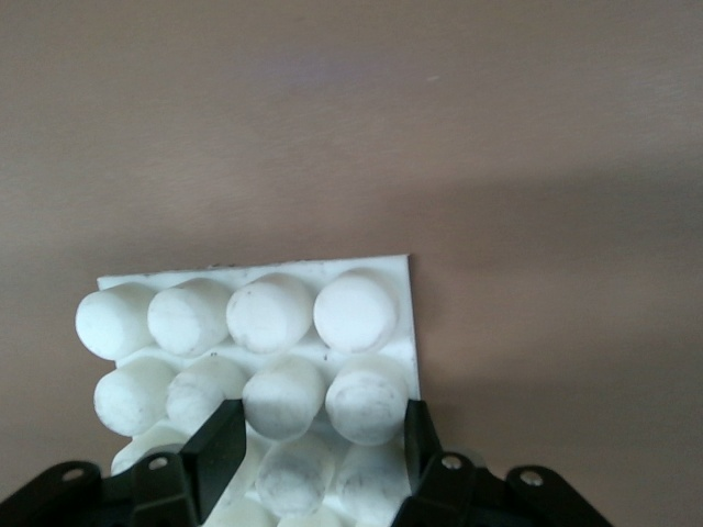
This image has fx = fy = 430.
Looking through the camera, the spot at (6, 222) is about 185 millimeters away.
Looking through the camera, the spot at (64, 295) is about 186 millimeters away.
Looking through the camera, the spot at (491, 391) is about 154 millimeters away.
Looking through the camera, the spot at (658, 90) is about 126 millimeters away.
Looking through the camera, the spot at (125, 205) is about 171 millimeters away.
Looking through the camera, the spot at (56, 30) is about 163 millimeters away.
